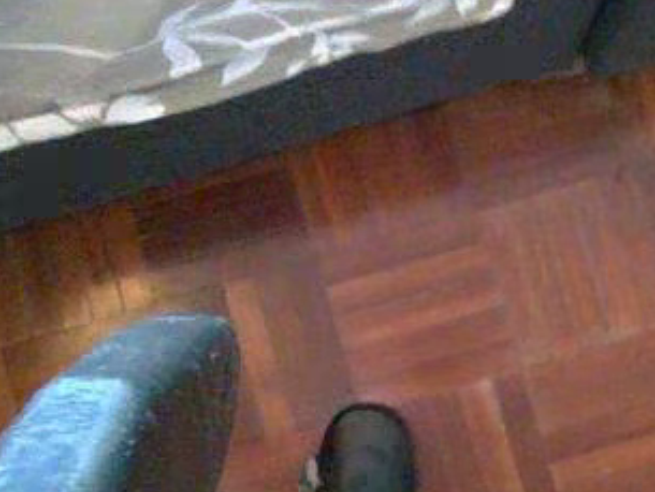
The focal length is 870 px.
As the crow flies, the spot at <24, 447> to the wooden parquet floor at <645, 460> is 65.8 cm.
Measured from the camera, the closer of the wooden parquet floor at <645, 460> and the spot at <24, 447> is the spot at <24, 447>.
From where the picture was taken, the spot at <499, 127> is about 67.7 cm away.
The camera sees the spot at <389, 194> at a depth of 68.3 cm.
The depth at the spot at <316, 222> is 69.0 cm.
